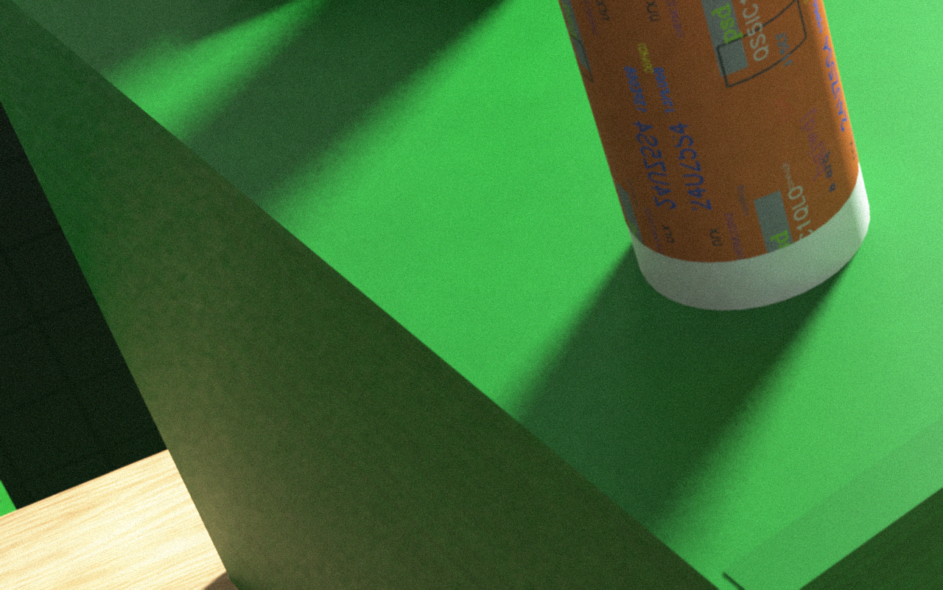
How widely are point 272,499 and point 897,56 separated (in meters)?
0.337

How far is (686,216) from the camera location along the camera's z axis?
0.578m

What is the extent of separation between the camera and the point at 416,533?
2.415 feet

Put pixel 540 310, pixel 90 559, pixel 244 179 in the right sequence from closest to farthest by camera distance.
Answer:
pixel 540 310, pixel 244 179, pixel 90 559

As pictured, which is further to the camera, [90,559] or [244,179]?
[90,559]

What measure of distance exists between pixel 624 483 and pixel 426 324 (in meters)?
0.086

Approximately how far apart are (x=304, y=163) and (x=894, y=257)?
181mm

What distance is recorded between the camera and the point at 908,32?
0.662 meters

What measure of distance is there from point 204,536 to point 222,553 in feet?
0.165

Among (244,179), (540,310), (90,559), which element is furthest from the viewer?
(90,559)

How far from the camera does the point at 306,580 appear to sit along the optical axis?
934mm

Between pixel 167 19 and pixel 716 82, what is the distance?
0.895 feet

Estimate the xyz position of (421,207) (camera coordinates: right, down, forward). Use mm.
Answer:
(-13, -23, 662)

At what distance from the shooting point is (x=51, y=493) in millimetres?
1609

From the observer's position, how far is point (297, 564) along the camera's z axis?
931 mm

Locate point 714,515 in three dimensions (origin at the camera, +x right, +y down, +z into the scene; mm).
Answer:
(53, 48, 542)

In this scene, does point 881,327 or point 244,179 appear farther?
point 244,179

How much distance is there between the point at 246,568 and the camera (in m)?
1.036

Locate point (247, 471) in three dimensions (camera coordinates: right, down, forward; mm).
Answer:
(-82, 65, 914)

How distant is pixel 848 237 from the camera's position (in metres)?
0.593

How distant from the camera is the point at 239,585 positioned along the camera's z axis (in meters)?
1.076

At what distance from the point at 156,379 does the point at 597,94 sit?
43.7 centimetres

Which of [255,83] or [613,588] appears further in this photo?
[255,83]
